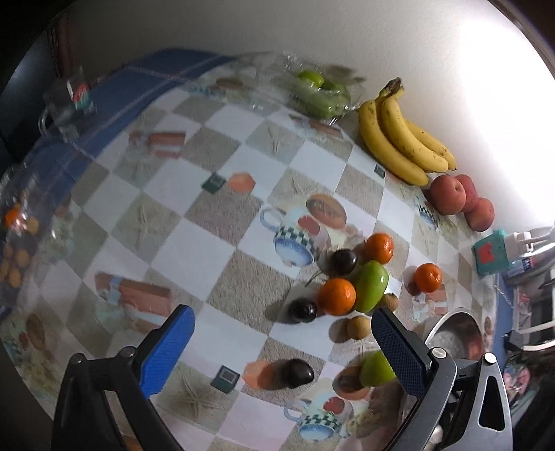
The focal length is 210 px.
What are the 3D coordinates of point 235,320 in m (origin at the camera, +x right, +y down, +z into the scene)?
(-0.042, 0.071, 0.186)

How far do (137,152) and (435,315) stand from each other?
0.477 metres

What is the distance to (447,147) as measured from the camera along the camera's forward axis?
32.2cm

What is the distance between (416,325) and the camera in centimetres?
22.9

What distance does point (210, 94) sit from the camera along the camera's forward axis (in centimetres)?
27.5

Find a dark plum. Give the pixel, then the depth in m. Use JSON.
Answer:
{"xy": [299, 373], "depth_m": 0.161}

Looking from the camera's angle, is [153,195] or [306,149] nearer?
[153,195]

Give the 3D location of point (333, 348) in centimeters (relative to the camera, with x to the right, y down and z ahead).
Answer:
(5.4, 10.8, 19.8)

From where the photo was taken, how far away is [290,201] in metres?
0.242

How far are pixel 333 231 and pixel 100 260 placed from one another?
10.51 inches

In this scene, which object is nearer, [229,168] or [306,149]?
[229,168]

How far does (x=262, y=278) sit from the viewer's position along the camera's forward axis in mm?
206

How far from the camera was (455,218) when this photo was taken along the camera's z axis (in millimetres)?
331

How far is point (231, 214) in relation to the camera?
220 mm

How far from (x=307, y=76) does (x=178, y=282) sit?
406mm

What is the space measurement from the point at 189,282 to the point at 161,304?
3.6cm

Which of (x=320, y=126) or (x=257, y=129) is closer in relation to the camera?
(x=257, y=129)

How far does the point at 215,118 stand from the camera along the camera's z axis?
25.7 cm

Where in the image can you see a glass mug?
(69, 104)
